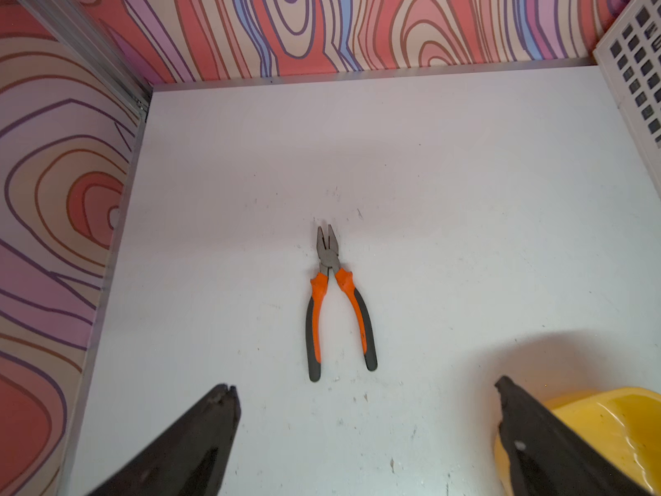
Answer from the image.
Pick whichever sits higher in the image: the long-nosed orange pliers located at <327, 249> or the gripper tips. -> the long-nosed orange pliers located at <327, 249>
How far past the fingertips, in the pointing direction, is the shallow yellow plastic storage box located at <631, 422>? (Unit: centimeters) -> 10.8
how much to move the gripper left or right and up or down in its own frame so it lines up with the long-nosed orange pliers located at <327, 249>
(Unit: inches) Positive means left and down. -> [1.7, 2.8]
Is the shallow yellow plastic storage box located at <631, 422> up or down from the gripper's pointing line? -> down
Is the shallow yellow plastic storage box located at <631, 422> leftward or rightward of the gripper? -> right
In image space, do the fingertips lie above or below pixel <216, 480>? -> above
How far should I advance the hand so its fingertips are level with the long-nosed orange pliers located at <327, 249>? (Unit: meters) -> 0.238
